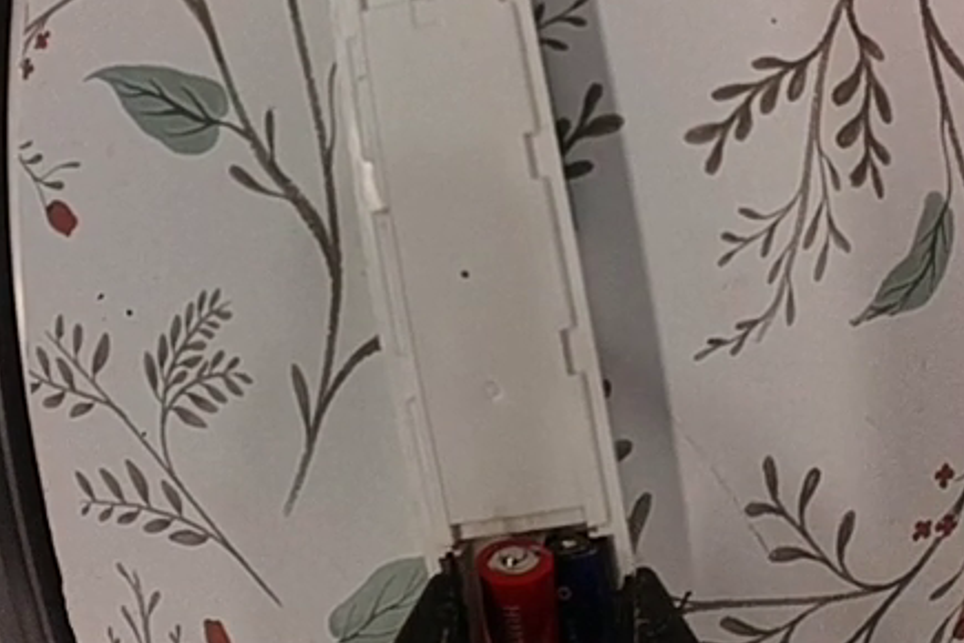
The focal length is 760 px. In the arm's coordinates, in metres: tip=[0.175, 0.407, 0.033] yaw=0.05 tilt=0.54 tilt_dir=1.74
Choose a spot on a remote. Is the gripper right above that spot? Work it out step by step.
Remote: at (475, 262)
Going straight down, the gripper lands at: (540, 599)
Offset right in the image ≈ -0.009 m
Offset up in the image ≈ 0.046 m
Image right, in the arm's axes = (cos(yaw), sin(yaw)) = (cos(0.05), sin(0.05)) = (0.999, 0.050)
Image up, in the arm's axes = (-sin(yaw), cos(yaw)) = (-0.050, 0.999)
Move = offset right * image right + offset up * image up = -0.009 * (0.999, 0.050) + 0.046 * (-0.050, 0.999) = (-0.011, 0.046) m
Target = tip + move = (0.175, 0.407) + (-0.011, 0.046) = (0.164, 0.453) m
Length of the move = sqrt((-0.011)^2 + 0.046^2) = 0.047 m
Lined up (within 0.02 m)? 0.047 >= 0.02, so no
